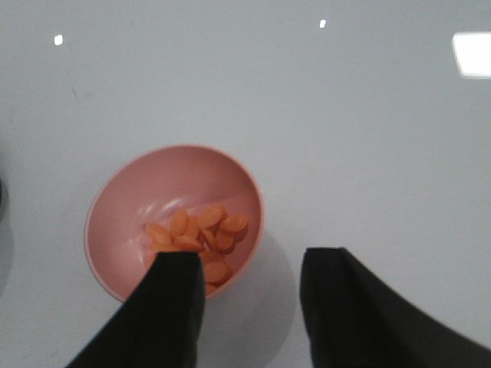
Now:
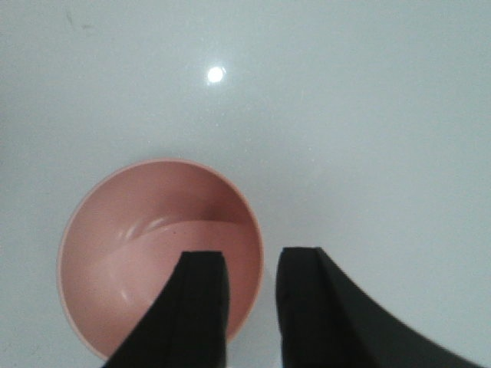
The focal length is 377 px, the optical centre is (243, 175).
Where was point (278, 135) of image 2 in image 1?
[264, 131]
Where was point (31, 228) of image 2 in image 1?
[58, 235]
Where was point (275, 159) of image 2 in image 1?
[265, 148]
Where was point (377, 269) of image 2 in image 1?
[368, 218]
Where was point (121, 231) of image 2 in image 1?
[140, 215]
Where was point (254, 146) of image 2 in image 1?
[246, 142]
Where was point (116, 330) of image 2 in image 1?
hidden
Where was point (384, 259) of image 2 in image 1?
[372, 209]
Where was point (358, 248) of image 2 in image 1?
[348, 204]
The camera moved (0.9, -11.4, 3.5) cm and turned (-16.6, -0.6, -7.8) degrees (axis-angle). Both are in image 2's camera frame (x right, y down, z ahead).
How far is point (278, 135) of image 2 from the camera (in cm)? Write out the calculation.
Match in image 1: (264, 131)
Lens distortion: small
Without the rotation = (264, 131) rotated by (16.6, 0.6, 7.8) degrees = (284, 17)
Disparity in y = 17 - 135 = -118 px
Pixels from centre = 17 - 175 = -158 px
Depth = (focal length * move down - pixels from centre * move ahead) / disparity = (377 * (-11.4) - (-158) * 3.5) / (-118) = (-4297.8 - (-553)) / (-118) = -3744.8 / (-118) = 31.7 cm
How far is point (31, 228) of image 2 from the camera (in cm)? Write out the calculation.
Match in image 1: (58, 235)
Lens distortion: small
Without the rotation = (58, 235) rotated by (16.6, 0.6, 7.8) degrees = (63, 100)
Disparity in y = 100 - 228 = -128 px
Pixels from centre = 100 - 175 = -75 px
Depth = (focal length * move down - pixels from centre * move ahead) / disparity = (377 * (-11.4) - (-75) * 3.5) / (-128) = (-4297.8 - (-262.5)) / (-128) = -4035.3 / (-128) = 31.5 cm
